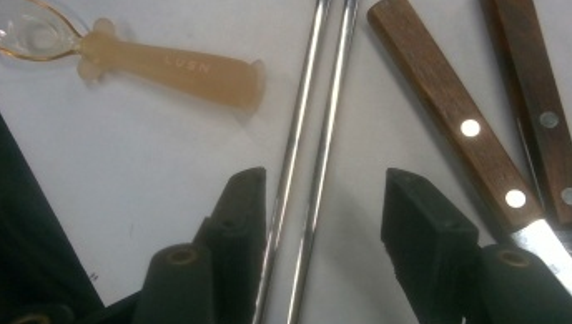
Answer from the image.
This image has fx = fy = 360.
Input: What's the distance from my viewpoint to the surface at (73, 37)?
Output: Approx. 16.3 cm
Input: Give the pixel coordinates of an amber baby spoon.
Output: (147, 60)
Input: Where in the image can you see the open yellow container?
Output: Not visible
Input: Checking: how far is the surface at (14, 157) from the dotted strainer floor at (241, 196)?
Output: Dotted strainer floor not visible
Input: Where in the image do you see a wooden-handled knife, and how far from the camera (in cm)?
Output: (448, 113), 12.7 cm
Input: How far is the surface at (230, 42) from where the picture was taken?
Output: Approx. 15.6 cm
